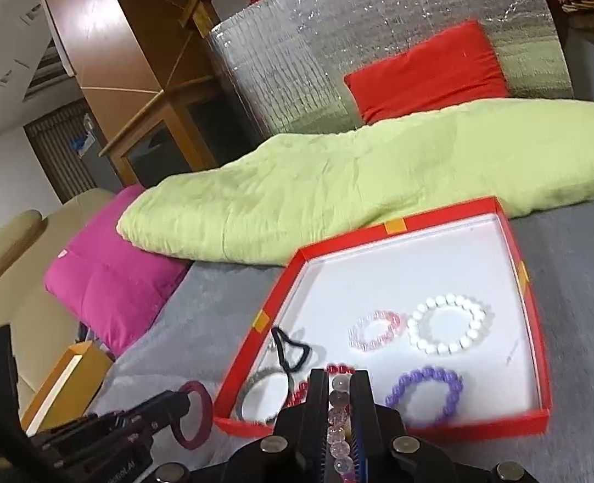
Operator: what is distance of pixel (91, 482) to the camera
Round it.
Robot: roughly 0.11 metres
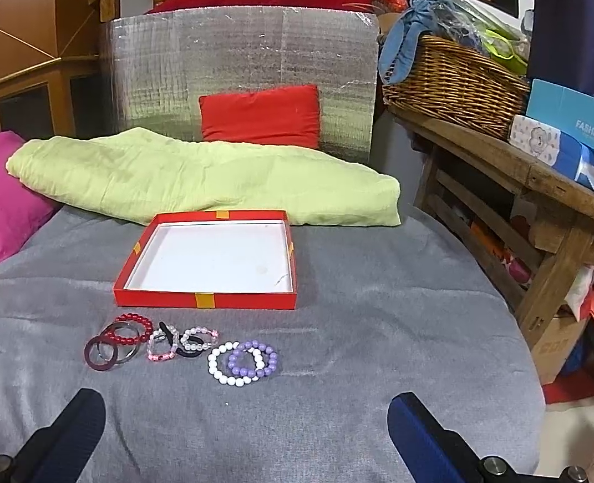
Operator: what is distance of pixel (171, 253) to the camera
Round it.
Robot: roughly 0.58 metres
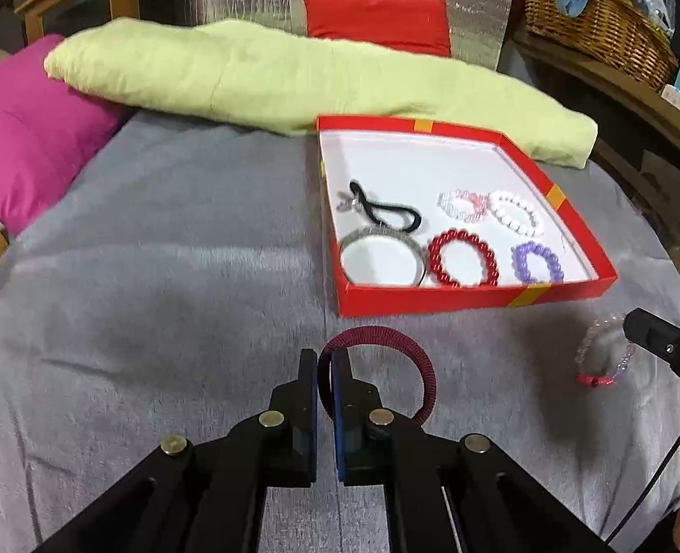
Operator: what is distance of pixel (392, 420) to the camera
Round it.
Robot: roughly 0.08 metres
